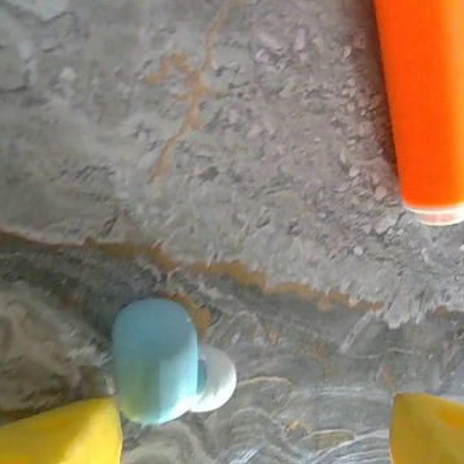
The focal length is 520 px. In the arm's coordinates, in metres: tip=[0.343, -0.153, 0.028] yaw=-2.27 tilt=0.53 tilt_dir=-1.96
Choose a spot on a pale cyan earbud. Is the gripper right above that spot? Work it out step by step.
Pale cyan earbud: at (157, 360)
Going straight down, the gripper lands at: (232, 400)
Error right in the picture ≈ -0.016 m
Error up in the picture ≈ 0.016 m
Picture right, in the arm's axes = (cos(yaw), sin(yaw)) = (cos(-2.27), sin(-2.27)) = (-0.644, -0.765)
Picture up, in the arm's axes = (-sin(yaw), cos(yaw)) = (0.765, -0.644)
Move = error right × picture right + error up × picture up = -0.016 × (-0.644, -0.765) + 0.016 × (0.765, -0.644) = (0.023, 0.002) m
Goal = tip + move = (0.343, -0.153) + (0.023, 0.002) = (0.366, -0.151) m
Length of the move = √(0.023² + 0.002²) = 0.023 m
Lined up (within 0.02 m)? 0.023 ≥ 0.02, so no
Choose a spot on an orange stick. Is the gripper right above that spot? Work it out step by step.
Orange stick: at (422, 59)
Going straight down, the gripper lands at: (232, 400)
Error right in the picture ≈ 0.037 m
Error up in the picture ≈ 0.062 m
Picture right, in the arm's axes = (cos(yaw), sin(yaw)) = (cos(-2.27), sin(-2.27)) = (-0.644, -0.765)
Picture up, in the arm's axes = (-sin(yaw), cos(yaw)) = (0.765, -0.644)
Move = error right × picture right + error up × picture up = 0.037 × (-0.644, -0.765) + 0.062 × (0.765, -0.644) = (0.024, -0.068) m
Goal = tip + move = (0.343, -0.153) + (0.024, -0.068) = (0.367, -0.221) m
Length of the move = √(0.024² + (-0.068)²) = 0.072 m
Lined up (within 0.02 m)? 0.072 ≥ 0.02, so no
